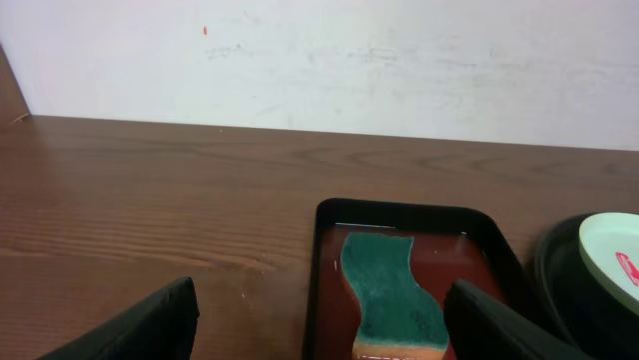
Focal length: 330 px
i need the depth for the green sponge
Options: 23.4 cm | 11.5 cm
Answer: 23.4 cm
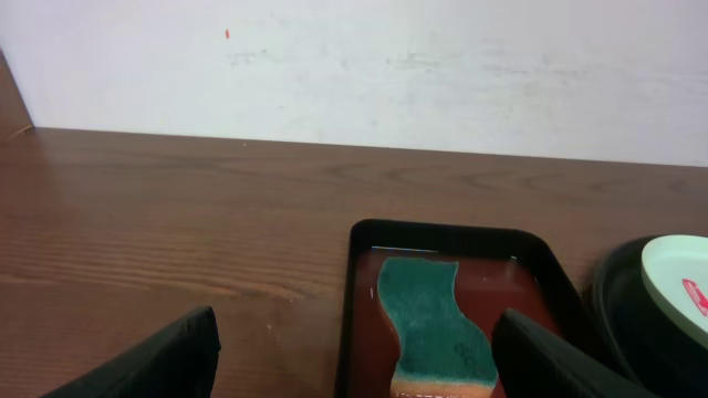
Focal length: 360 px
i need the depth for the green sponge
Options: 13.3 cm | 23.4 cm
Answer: 23.4 cm
